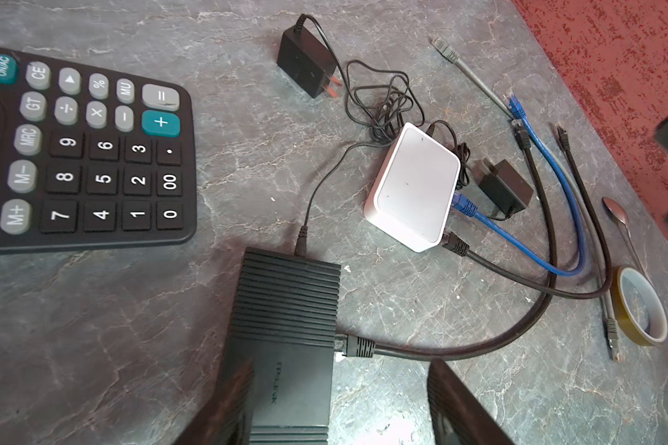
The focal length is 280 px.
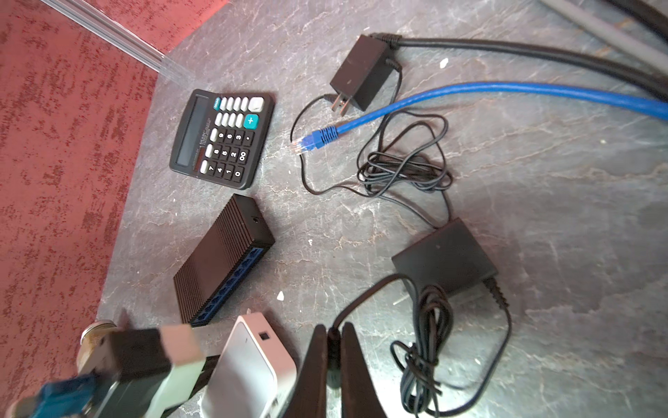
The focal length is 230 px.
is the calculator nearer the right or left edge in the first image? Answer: left
